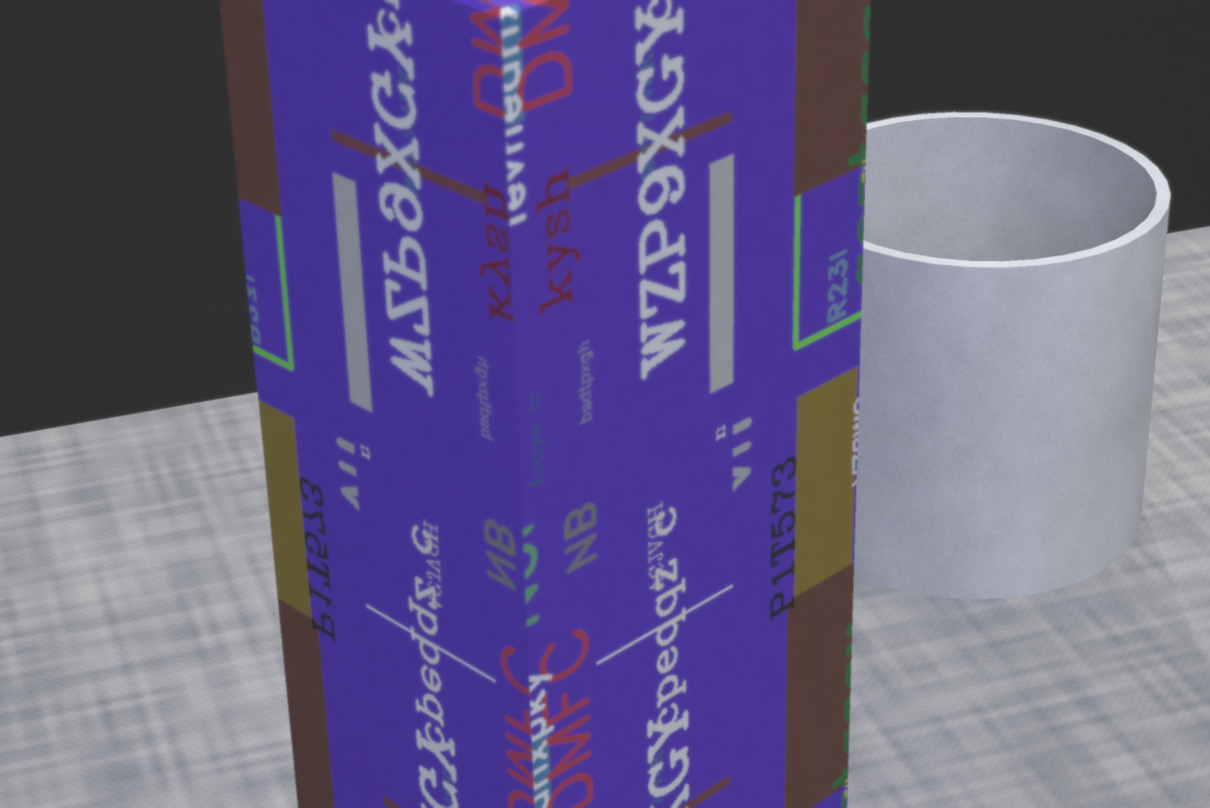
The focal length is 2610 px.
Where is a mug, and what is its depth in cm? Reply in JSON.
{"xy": [1004, 352], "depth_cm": 56.9}
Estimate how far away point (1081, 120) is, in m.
2.748
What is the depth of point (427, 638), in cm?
42.0
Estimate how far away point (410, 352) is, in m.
0.395
